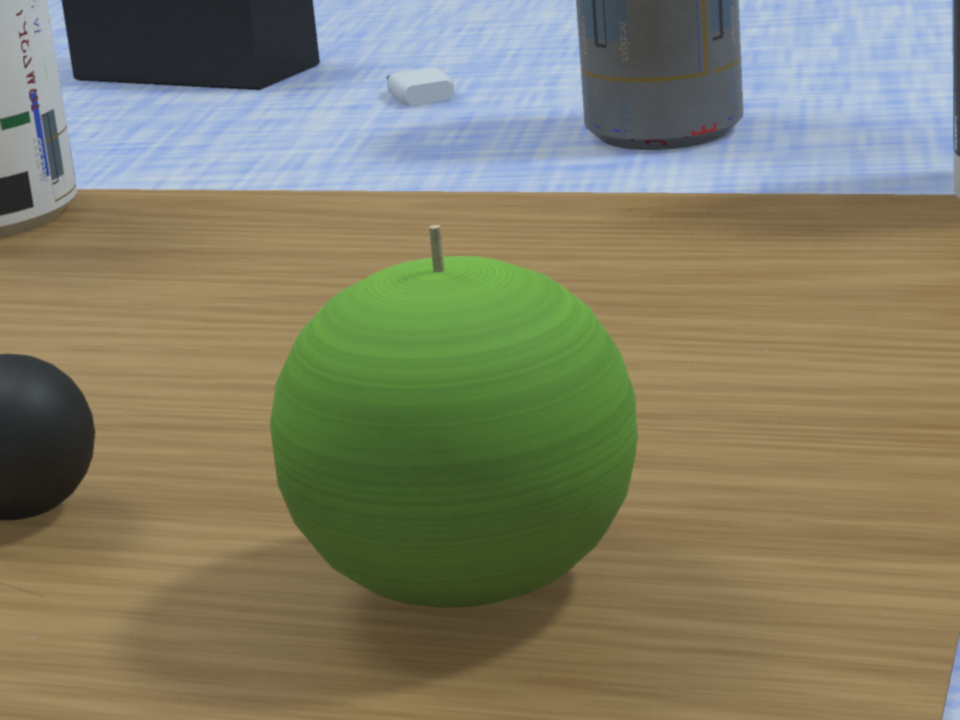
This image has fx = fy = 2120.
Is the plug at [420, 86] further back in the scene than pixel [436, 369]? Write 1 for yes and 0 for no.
1
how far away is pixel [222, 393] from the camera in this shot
About 0.621 m.
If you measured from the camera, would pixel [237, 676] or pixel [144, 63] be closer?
Pixel [237, 676].
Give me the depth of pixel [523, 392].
About 0.443 m.
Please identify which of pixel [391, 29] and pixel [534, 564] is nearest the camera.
Pixel [534, 564].
